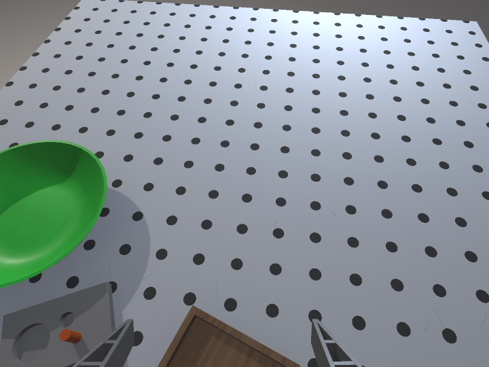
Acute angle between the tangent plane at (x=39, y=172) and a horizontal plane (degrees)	30
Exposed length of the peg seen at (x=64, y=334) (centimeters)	2
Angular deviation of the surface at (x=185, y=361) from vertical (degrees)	90
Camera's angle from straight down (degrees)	34
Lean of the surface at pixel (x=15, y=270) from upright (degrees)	55
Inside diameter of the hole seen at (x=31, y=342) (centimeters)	3
